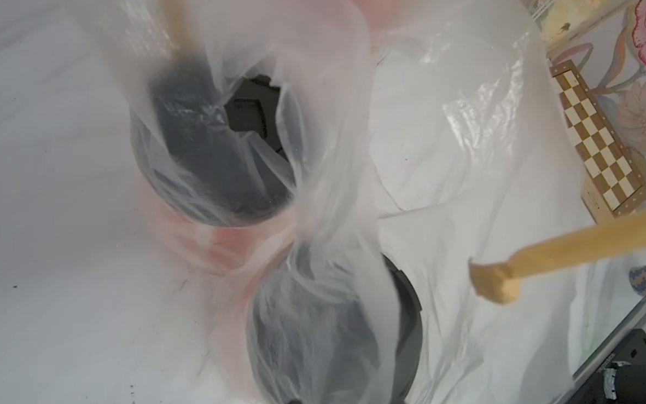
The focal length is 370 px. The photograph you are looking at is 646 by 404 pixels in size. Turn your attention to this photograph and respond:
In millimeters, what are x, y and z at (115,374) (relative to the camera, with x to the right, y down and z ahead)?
(-155, 122, 285)

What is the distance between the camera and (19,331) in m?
0.276

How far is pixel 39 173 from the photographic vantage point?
1.026 ft

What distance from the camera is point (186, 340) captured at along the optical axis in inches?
12.11

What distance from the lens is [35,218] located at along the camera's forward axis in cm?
30.2

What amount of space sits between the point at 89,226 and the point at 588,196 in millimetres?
622

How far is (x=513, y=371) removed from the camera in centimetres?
40.1

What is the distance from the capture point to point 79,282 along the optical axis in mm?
297

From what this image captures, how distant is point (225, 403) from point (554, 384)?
0.375 m

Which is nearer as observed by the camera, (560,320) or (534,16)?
(560,320)

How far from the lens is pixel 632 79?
1.930 feet

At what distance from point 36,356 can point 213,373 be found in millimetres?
122

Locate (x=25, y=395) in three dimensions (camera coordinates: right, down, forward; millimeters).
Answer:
(-204, 126, 266)

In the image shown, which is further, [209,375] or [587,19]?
[587,19]

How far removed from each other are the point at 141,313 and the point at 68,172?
0.412 feet

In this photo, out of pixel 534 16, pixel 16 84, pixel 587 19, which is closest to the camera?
pixel 16 84

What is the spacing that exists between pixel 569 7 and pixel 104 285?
2.007 ft

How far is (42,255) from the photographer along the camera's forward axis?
29.6 cm

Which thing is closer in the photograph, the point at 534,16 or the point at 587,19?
the point at 587,19

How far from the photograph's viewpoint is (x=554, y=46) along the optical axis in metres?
0.524

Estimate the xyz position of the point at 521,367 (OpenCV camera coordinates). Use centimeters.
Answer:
(23.0, 18.0, 40.6)

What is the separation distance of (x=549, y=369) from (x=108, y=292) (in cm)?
47.0

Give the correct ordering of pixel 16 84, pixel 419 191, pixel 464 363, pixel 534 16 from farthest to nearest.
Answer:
pixel 534 16
pixel 419 191
pixel 464 363
pixel 16 84
